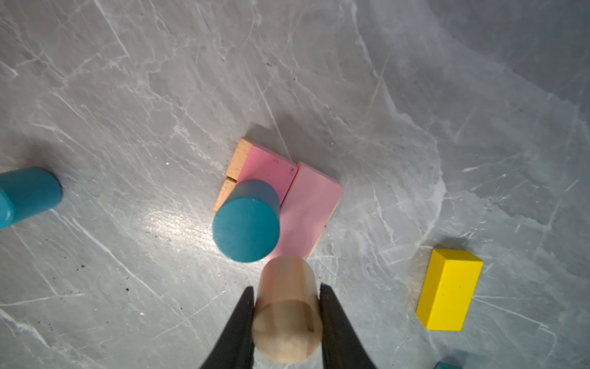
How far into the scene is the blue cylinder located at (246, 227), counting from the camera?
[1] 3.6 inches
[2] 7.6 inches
1
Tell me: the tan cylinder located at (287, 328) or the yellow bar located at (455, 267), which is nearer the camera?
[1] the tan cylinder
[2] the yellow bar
1
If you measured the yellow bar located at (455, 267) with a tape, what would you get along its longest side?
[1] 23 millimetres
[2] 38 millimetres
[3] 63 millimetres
3
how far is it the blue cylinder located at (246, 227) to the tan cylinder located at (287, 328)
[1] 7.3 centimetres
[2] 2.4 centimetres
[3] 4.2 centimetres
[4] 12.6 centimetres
3
